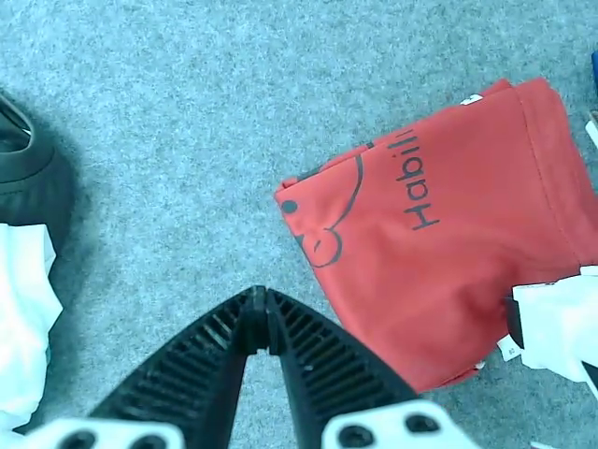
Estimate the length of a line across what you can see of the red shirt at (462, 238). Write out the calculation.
Actual span ~ 17.1 cm
Edge pixels: (330, 300), (590, 179)
Apparent span = sqrt((590 - 330)**2 + (300 - 179)**2) = 287 px
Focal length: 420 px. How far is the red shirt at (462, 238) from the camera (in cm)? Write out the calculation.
Distance = focal length * actual span / apparent span = 420 * 17.1 / 287 = 25.0 cm
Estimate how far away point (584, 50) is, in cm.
27.7
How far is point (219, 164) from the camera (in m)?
0.284
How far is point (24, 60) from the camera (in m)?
0.293
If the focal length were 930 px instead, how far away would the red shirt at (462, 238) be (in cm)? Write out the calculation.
Distance = focal length * actual span / apparent span = 930 * 17.1 / 287 = 55.4 cm
